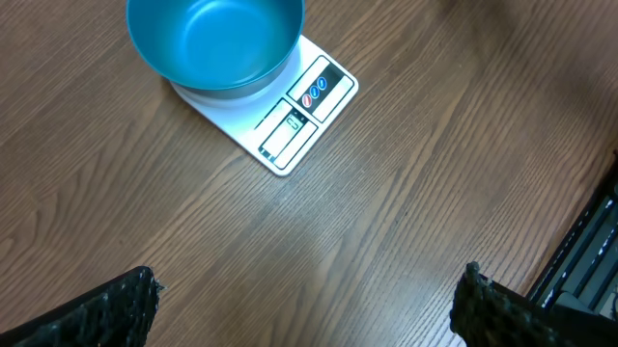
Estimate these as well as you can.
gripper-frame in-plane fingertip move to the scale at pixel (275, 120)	left 1.6 in, then down 1.3 in
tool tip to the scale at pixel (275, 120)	11.3 in
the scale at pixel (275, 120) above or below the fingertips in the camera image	above
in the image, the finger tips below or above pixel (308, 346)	above
